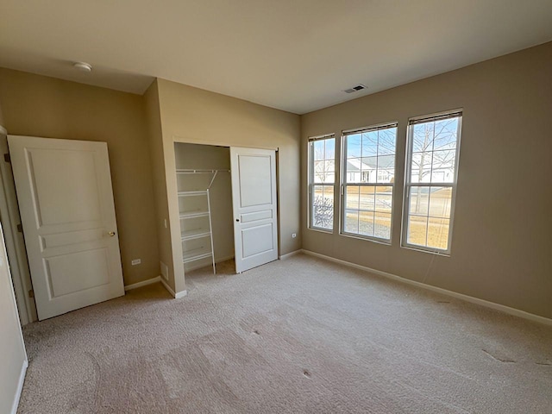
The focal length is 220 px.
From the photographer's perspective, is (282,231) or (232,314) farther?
(282,231)

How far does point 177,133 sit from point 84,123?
3.75 feet

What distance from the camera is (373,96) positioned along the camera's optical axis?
132 inches

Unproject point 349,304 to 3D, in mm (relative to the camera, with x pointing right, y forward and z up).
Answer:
(921, 2781, -1211)

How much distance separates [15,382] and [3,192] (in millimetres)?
1830

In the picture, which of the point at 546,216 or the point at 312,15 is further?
the point at 546,216

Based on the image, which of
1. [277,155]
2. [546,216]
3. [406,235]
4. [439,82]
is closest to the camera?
[546,216]

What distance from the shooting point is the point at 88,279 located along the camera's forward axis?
2.84m

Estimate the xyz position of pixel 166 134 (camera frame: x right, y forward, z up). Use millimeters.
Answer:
(-1374, 2783, 911)

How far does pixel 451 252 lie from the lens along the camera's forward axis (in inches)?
113

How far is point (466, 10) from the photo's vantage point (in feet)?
5.64

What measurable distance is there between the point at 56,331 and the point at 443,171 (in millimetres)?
4866

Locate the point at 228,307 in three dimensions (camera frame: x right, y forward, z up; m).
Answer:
(-0.58, 2.77, -1.25)

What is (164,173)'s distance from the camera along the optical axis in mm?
2838

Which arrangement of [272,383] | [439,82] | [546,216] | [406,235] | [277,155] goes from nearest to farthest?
[272,383] → [546,216] → [439,82] → [406,235] → [277,155]

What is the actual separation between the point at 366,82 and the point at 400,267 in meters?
2.68

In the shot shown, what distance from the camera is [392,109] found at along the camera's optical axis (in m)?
3.19

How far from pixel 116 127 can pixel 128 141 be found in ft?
0.72

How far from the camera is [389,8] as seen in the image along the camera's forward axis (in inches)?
65.9

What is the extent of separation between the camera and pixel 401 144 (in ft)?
10.3

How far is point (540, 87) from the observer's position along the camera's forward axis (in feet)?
7.22

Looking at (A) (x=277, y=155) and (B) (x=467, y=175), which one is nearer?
(B) (x=467, y=175)

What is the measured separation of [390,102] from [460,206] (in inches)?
66.5
